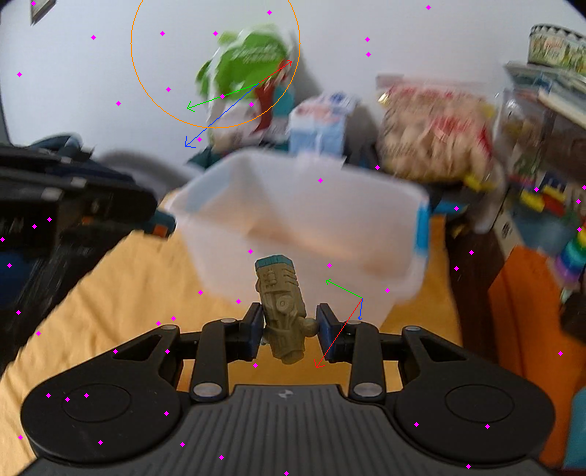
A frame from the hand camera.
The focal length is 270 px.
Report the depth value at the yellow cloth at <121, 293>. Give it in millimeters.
328 millimetres.
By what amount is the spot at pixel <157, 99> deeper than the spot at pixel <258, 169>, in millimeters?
276 millimetres.
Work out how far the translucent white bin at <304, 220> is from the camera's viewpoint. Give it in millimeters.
391 millimetres.
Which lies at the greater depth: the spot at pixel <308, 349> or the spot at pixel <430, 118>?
The spot at pixel <430, 118>.
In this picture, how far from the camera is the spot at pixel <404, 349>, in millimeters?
82 millimetres.
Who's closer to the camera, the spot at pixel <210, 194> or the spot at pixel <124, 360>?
The spot at pixel <124, 360>.
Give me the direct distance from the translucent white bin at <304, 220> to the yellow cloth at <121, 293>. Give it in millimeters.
286 millimetres.
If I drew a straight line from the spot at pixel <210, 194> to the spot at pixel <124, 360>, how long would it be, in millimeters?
285 millimetres.
